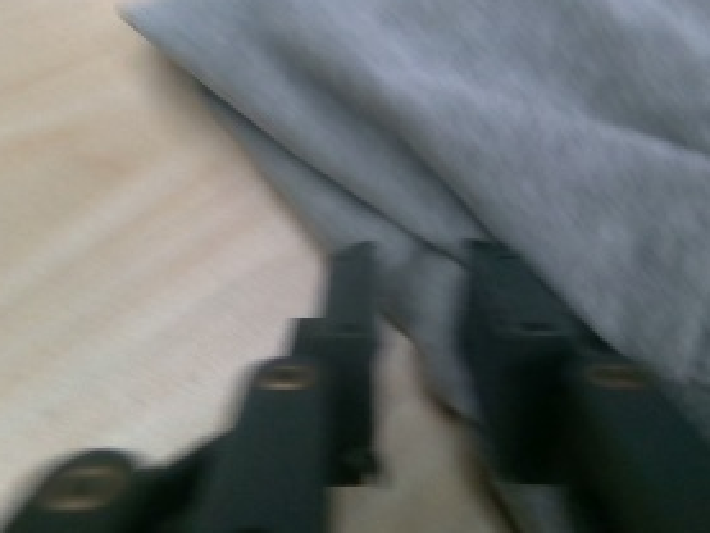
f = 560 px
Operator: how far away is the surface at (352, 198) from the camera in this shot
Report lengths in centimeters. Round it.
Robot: Looks like 10 cm.
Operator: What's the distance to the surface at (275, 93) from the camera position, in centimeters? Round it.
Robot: About 10 cm from the camera.
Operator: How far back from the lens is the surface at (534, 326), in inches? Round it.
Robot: I'd estimate 3 in.
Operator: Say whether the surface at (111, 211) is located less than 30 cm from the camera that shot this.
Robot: yes
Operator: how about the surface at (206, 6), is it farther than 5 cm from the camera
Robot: yes
